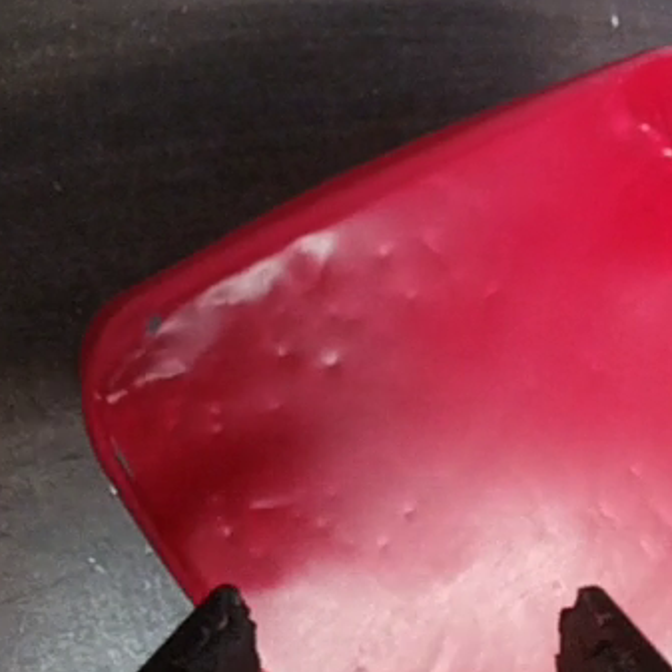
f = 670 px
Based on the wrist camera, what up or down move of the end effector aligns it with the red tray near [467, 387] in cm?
Estimate: 1 centimetre up.
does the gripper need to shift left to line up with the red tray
No.
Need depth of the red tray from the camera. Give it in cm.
Around 14 centimetres.
